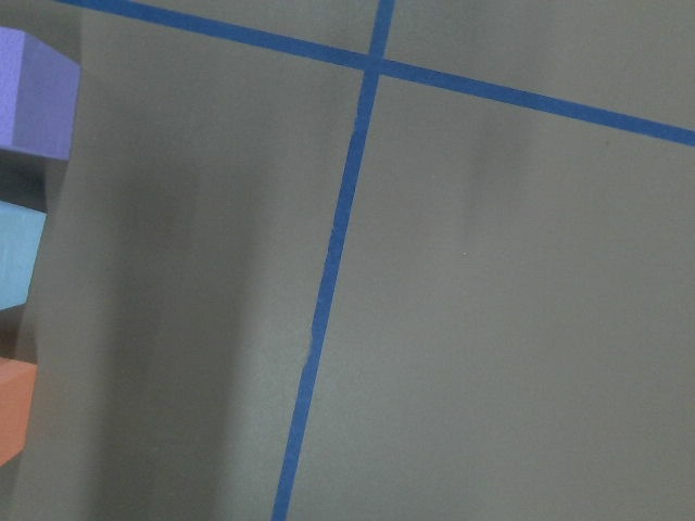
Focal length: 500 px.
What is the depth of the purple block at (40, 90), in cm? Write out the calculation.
Actual size ≈ 6.3 cm
Endpoints: (40, 40), (40, 155)
Size in pixels = 155 − 40 = 115 px
Depth = focal length × actual size / size in pixels = 500 × 6.3 / 115 = 27.4 cm
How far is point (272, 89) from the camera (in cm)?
32.4
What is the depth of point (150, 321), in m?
0.333
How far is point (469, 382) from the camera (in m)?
0.346
